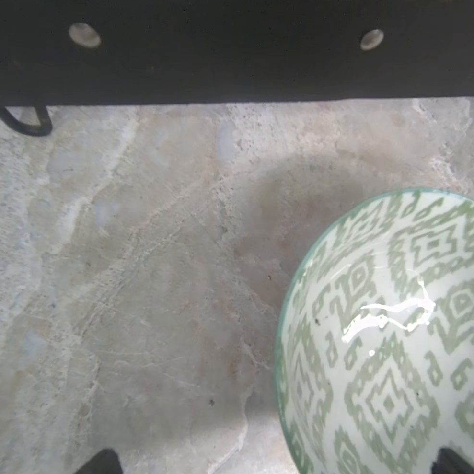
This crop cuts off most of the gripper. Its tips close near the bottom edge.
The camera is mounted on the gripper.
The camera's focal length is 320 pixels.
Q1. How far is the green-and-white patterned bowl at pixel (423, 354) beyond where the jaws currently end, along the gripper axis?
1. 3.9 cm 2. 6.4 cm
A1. 2. 6.4 cm

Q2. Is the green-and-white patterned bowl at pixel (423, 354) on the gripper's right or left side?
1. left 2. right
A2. 2. right

